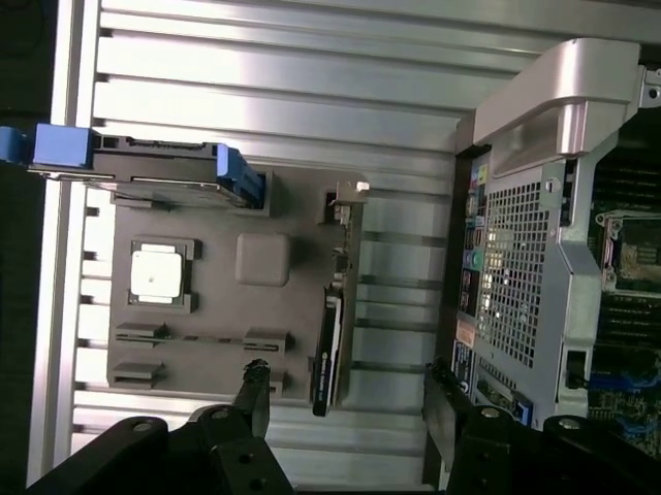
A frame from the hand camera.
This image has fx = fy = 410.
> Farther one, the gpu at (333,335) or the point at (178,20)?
The point at (178,20), I'd say.
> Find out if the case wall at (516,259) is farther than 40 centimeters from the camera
No.
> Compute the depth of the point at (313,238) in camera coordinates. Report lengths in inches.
Looks like 14.3 inches.
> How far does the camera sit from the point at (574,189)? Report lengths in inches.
Somewhere near 8.7 inches.
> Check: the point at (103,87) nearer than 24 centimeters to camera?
No.
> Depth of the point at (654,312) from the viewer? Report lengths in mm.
It's roughly 359 millimeters from the lens.
